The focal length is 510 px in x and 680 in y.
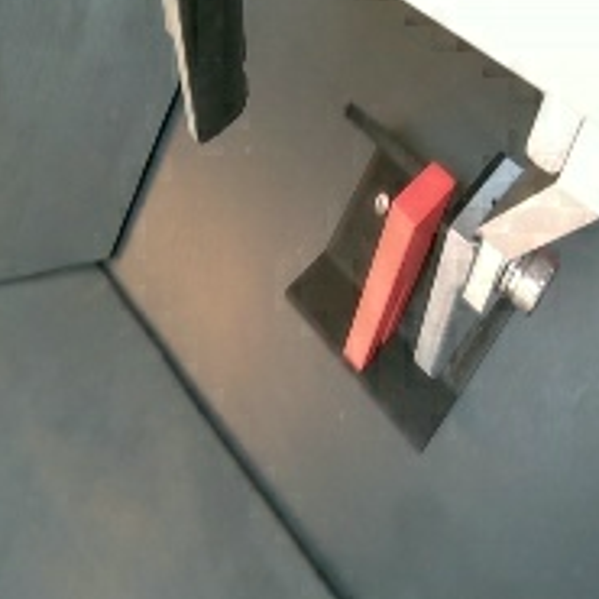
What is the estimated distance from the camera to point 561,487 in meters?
0.309

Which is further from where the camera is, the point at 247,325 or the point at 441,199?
the point at 247,325

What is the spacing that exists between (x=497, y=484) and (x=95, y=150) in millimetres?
369

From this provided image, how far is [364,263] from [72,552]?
0.270 metres

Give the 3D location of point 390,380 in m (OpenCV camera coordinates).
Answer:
(0.059, 0.039, 0.327)

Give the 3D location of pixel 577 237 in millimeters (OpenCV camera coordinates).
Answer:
(165, -27, 301)

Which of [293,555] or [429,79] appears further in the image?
[293,555]

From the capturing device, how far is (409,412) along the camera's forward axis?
0.319 m

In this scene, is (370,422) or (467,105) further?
(370,422)

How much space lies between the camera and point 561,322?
30.6 centimetres

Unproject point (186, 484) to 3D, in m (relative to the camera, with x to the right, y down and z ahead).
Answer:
(-0.090, 0.110, 0.398)

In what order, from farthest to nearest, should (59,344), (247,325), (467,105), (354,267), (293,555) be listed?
(59,344) > (247,325) > (293,555) > (354,267) > (467,105)

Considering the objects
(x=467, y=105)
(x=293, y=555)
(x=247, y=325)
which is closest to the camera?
(x=467, y=105)

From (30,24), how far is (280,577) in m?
0.371

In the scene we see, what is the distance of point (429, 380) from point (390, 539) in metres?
0.096

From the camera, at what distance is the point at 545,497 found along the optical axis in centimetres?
31.4

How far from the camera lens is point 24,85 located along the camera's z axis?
1.320 feet

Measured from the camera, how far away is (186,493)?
1.296ft

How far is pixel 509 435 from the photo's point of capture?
32.2 cm

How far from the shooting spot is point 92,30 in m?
0.395

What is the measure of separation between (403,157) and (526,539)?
197 millimetres

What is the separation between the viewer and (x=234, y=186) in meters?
0.408

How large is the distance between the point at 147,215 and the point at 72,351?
0.111m
